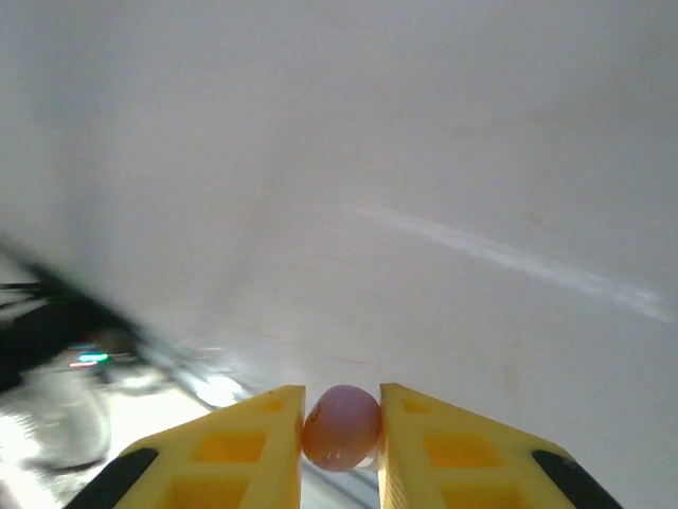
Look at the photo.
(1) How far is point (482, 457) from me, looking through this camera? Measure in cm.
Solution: 6.7 centimeters.
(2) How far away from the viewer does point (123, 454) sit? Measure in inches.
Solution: 2.4 inches.
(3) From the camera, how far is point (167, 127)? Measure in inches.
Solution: 9.8 inches.
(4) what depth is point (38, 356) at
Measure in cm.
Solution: 39.2 centimeters.
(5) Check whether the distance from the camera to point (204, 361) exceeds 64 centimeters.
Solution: Nope.
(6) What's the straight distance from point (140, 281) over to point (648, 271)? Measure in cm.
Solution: 34.9 centimeters.
